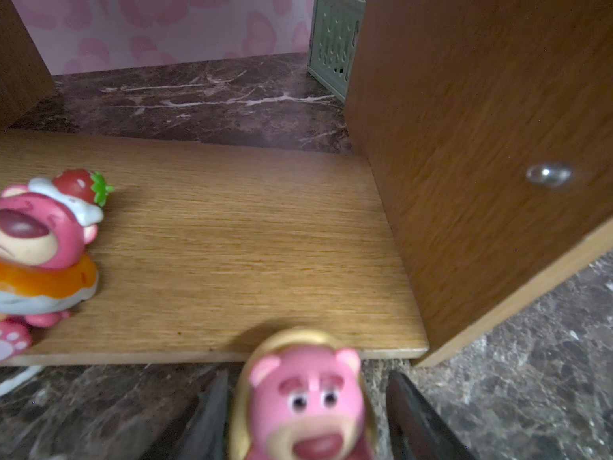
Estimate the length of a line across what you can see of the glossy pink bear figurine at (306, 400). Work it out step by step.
Physical span ≈ 4.1 cm
Edge pixels: (234, 400), (365, 400)
Span in pixels = 365 − 234 = 131 px
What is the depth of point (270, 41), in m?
0.411
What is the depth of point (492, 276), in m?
0.093
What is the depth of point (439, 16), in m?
0.125
